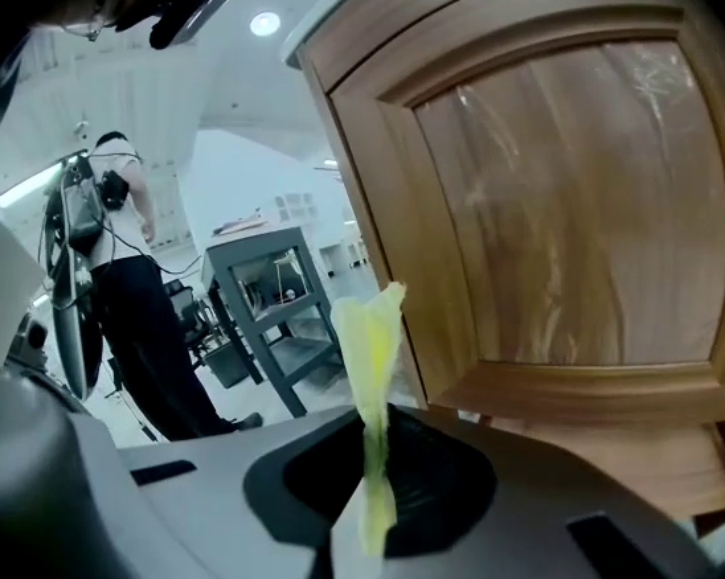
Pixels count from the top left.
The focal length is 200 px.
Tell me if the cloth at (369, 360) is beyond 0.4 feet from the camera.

no

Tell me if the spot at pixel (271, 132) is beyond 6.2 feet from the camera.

yes

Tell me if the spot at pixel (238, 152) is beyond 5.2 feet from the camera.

yes

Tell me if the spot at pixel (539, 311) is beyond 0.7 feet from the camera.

no

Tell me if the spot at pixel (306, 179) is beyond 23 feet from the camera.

no

